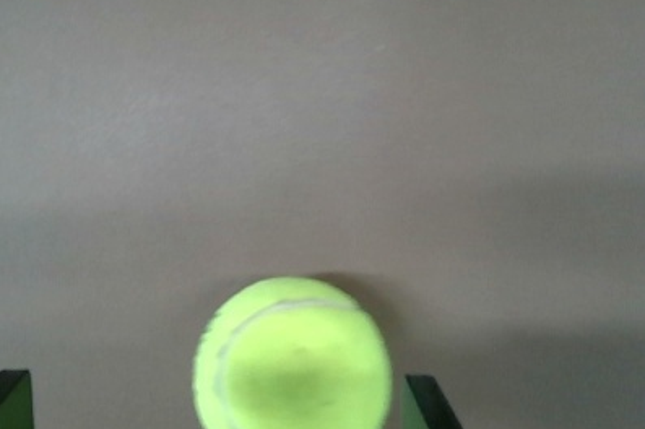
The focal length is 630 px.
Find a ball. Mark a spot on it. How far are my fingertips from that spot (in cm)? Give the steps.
Where the fingertips would meet: pixel (222, 389), depth ≈ 16.4 cm
Ball: pixel (293, 379), depth ≈ 20.6 cm
Forward = object depth - fingertip depth = 20.6 - 16.4 = 4.2 cm
Right of the fingertips ≈ 2.0 cm
Down from the fingertips ≈ 1.2 cm
Total distance = √(forward² + right² + down²) = √(4.2² + 2.0² + 1.2²) = 4.8 cm
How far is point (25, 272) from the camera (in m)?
0.281
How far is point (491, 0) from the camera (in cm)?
22.8
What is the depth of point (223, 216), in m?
0.256
